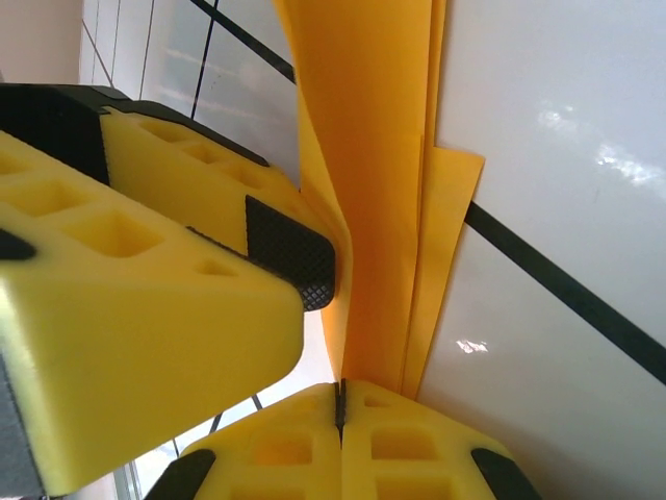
Measured from the camera, the spot at pixel column 302, row 213 is 9 centimeters away.
By my estimate, the spot at pixel column 244, row 427 is 7 centimeters from the camera.
From the lens, the spot at pixel column 314, row 452 is about 6 centimeters away.
Of the spot at pixel column 40, row 110 and the spot at pixel column 282, row 34, the more remote from the camera is the spot at pixel column 282, row 34.
The estimated distance from the spot at pixel column 316, row 22 to the spot at pixel column 302, row 213 is 5 centimeters.
distance from the spot at pixel column 244, row 427 to the spot at pixel column 282, row 34 is roughly 11 centimeters
